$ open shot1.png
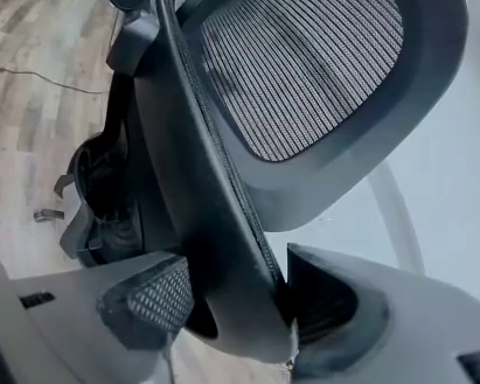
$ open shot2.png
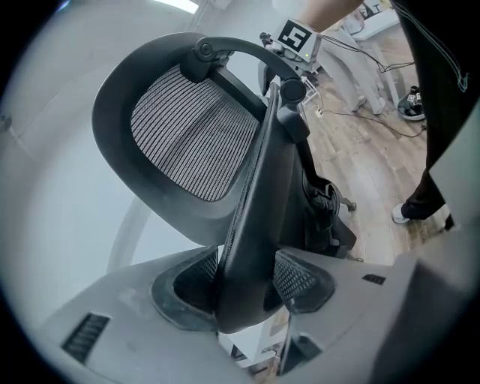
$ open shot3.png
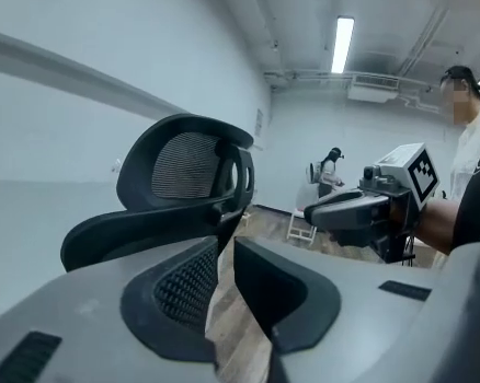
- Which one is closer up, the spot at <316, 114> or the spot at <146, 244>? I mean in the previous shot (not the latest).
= spot at <146, 244>
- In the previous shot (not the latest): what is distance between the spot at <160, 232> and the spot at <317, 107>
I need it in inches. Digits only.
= 100.7
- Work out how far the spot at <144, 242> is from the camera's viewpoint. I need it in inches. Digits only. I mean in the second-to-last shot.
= 28.4
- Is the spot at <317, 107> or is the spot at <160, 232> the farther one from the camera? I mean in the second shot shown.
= spot at <317, 107>
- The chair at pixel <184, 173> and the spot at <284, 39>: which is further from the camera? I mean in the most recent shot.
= spot at <284, 39>
